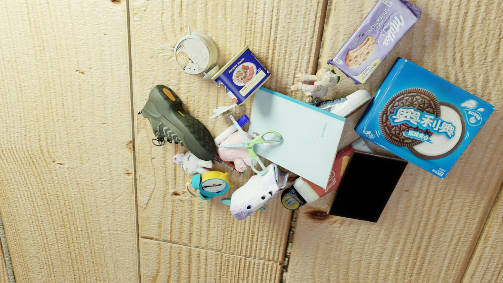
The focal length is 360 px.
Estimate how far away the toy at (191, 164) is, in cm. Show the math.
Opposite edges: (174, 155), (210, 170)
Real size: about 10.9 cm
Size in pixels = sqrt((210 - 174)^2 + (170 - 155)^2) = 39 px
Distance = focal length * real size / size in pixels = 360 * 10.9 / 39 = 100.6 cm
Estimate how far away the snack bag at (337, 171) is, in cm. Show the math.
Opposite edges: (299, 194), (371, 148)
Real size: about 22.3 cm
Size in pixels = sqrt((371 - 299)^2 + (194 - 148)^2) = 85 px
Distance = focal length * real size / size in pixels = 360 * 22.3 / 85 = 94.4 cm
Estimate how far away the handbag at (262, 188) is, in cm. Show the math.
Opposite edges: (235, 217), (288, 172)
Real size: about 18.6 cm
Size in pixels = sqrt((288 - 235)^2 + (217 - 172)^2) = 70 px
Distance = focal length * real size / size in pixels = 360 * 18.6 / 70 = 95.7 cm
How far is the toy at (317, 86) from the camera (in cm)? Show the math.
Opposite edges: (305, 102), (336, 73)
Real size: about 9.7 cm
Size in pixels = sqrt((336 - 305)^2 + (102 - 73)^2) = 42 px
Distance = focal length * real size / size in pixels = 360 * 9.7 / 42 = 83.1 cm
